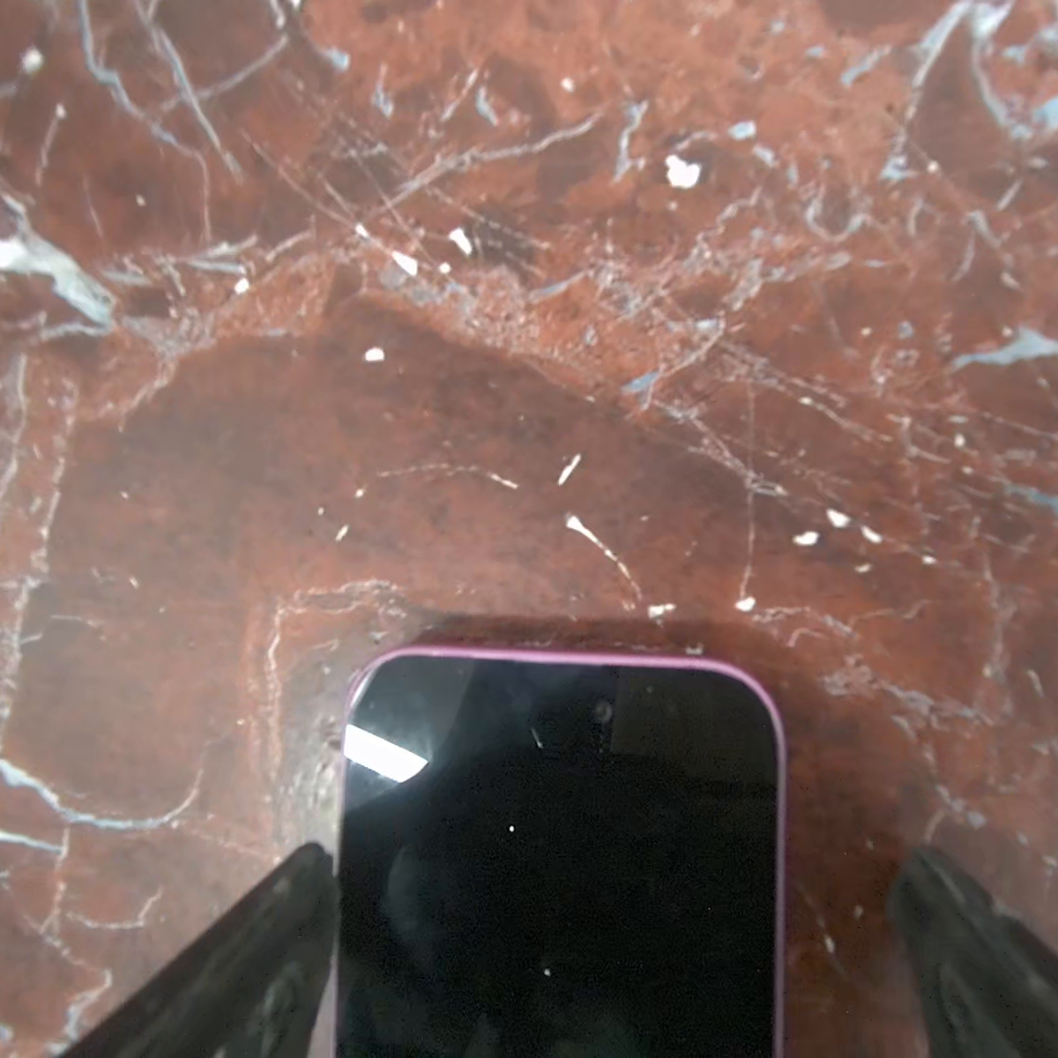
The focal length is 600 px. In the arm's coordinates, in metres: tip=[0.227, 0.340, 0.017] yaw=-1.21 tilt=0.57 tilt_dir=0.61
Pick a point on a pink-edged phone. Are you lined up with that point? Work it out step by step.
Pink-edged phone: pixel (562, 825)
Going straight down, the gripper lands at: (601, 873)
Error right in the picture ≈ -0.006 m
Error up in the picture ≈ 0.007 m
Picture right, in the arm's axes = (cos(yaw), sin(yaw)) = (cos(-1.21), sin(-1.21)) = (0.353, -0.936)
Picture up, in the arm's axes = (-sin(yaw), cos(yaw)) = (0.936, 0.353)
Move = error right × picture right + error up × picture up = -0.006 × (0.353, -0.936) + 0.007 × (0.936, 0.353) = (0.004, 0.008) m
Goal = tip + move = (0.227, 0.340) + (0.004, 0.008) = (0.231, 0.348) m
Distance to move = √(0.004² + 0.008²) = 0.009 m
Lined up (within 0.02 m)? 0.009 < 0.02, so yes
